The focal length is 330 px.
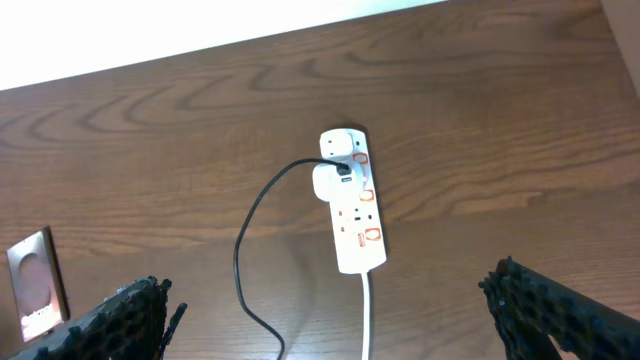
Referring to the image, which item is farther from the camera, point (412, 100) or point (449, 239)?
point (412, 100)

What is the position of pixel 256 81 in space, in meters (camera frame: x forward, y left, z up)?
(0.559, 0.104, 0.167)

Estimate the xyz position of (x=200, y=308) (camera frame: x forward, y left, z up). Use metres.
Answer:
(0.481, 0.173, -0.194)

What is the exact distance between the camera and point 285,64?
21.98 inches

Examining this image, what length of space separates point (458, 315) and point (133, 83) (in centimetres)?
66.1

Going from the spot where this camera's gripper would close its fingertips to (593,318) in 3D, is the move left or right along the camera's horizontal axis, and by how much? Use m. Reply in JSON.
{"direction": "right", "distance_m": 0.054}

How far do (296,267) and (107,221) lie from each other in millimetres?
333

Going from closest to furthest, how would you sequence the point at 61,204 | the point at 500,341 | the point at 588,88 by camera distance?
the point at 500,341 → the point at 588,88 → the point at 61,204

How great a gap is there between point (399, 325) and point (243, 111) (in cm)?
40.6

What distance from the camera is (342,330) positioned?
0.443 meters

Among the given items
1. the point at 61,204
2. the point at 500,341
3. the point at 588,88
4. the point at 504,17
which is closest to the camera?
the point at 500,341

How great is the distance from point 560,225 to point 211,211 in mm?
501

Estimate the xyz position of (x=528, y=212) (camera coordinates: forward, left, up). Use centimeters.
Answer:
(44.2, -29.1, -4.7)

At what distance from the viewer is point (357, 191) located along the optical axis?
1.429 ft

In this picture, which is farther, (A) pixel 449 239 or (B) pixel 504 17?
(B) pixel 504 17

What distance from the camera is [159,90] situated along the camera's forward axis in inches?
23.13

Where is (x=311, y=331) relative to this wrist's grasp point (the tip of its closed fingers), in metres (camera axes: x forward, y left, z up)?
(0.354, 0.007, -0.178)

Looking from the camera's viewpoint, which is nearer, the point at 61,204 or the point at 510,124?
the point at 510,124

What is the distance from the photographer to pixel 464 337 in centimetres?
41.8

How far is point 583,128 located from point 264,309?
1.717ft

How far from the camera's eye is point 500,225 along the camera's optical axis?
0.444 metres

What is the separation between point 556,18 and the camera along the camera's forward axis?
19.77 inches

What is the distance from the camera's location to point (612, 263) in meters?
0.412

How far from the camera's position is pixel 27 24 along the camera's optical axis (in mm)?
499

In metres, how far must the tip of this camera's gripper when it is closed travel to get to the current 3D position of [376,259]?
0.358

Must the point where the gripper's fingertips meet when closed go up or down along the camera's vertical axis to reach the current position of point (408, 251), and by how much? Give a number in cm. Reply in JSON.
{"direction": "down", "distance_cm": 6.8}

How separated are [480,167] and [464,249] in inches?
4.74
